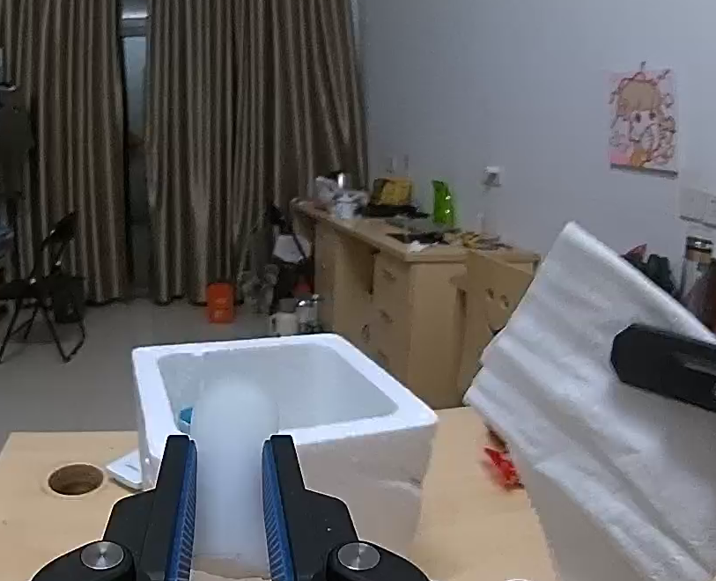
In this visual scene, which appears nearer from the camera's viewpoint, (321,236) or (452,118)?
(452,118)

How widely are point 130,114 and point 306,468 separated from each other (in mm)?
3721

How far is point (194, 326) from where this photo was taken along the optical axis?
3.160 m

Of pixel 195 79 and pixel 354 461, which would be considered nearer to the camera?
pixel 354 461

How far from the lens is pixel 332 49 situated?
3.548 metres

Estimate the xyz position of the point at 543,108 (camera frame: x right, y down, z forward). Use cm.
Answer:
(73.4, -67.6, 190.5)

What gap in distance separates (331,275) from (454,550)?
7.834 feet

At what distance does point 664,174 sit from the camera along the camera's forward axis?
1.390 m

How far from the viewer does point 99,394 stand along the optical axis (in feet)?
7.166

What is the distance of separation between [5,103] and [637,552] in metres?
3.508

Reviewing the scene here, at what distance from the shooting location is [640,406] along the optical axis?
0.152m

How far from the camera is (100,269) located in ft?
11.095

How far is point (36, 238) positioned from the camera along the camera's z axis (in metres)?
3.172

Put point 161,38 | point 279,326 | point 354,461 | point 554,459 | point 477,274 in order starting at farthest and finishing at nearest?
point 161,38 > point 279,326 > point 477,274 > point 354,461 > point 554,459

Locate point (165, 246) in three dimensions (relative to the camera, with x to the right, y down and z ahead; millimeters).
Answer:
(-1287, -307, 3477)

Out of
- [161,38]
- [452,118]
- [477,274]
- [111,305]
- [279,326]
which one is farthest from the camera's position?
[111,305]

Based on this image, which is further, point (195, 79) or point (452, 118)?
point (195, 79)

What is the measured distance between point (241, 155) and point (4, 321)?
1.914 meters

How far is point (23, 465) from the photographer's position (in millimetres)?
469

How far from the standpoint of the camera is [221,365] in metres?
0.421

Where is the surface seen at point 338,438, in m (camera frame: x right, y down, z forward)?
(-0.009, 0.083, 0.299)

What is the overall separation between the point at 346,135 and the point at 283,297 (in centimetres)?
127.8

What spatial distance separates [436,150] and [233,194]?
1473mm
